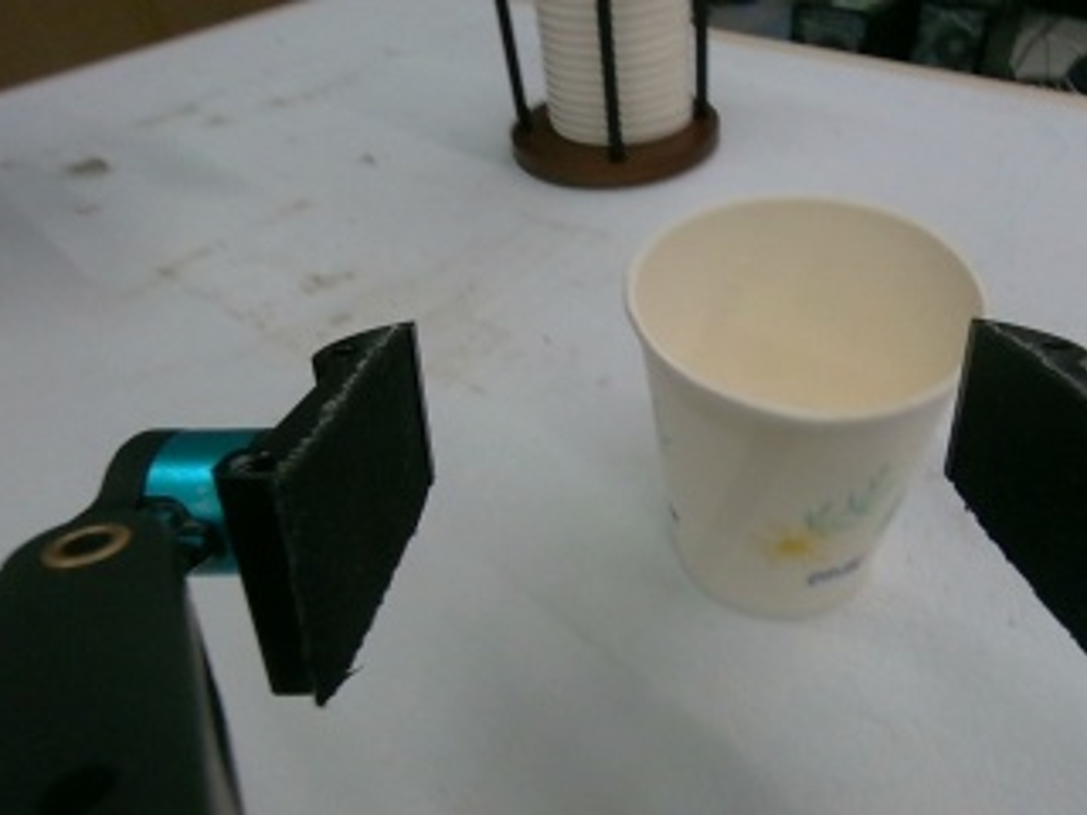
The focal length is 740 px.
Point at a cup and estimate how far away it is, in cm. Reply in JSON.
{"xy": [803, 303], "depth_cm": 17.6}
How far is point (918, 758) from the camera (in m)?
0.156
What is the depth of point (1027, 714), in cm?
16.1
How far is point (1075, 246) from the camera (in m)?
0.291
